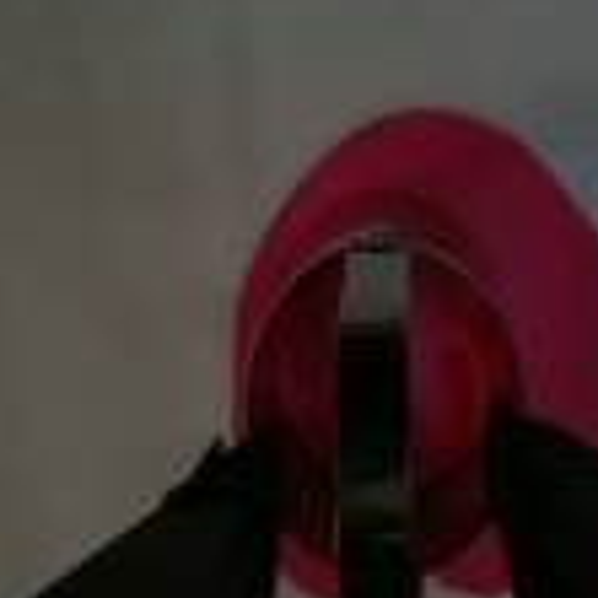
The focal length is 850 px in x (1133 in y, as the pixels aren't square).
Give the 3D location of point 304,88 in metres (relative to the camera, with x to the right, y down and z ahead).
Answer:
(0.002, -0.038, 0.209)

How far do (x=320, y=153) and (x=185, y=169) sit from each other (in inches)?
1.35

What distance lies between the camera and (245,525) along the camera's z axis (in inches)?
4.38

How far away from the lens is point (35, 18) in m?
0.21

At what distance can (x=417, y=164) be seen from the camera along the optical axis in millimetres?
208

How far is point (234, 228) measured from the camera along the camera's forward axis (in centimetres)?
21.7

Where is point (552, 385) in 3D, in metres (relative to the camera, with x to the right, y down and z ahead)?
(0.065, 0.017, 0.214)

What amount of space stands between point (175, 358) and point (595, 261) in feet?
0.36

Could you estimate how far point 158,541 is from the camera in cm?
10.2

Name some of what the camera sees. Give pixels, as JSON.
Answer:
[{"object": "dough", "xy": [471, 309]}]

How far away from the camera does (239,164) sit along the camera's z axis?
0.21 metres

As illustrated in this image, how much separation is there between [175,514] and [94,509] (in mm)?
136

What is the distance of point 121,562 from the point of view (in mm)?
97

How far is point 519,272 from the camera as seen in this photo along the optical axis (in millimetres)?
210

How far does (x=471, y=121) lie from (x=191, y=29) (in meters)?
0.07
